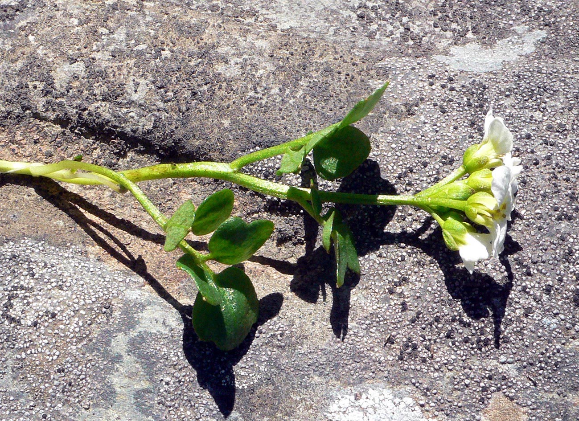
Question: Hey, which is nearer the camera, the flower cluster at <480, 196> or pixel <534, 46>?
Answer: flower cluster at <480, 196>

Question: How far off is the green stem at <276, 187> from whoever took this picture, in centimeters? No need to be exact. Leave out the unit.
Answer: 12

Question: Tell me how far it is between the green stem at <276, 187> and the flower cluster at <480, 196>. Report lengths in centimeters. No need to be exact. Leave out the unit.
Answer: 3

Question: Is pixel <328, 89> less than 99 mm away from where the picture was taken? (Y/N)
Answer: N.

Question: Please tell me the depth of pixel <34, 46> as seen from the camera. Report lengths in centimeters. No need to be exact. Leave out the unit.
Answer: 13

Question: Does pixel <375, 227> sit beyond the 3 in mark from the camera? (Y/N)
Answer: Y.

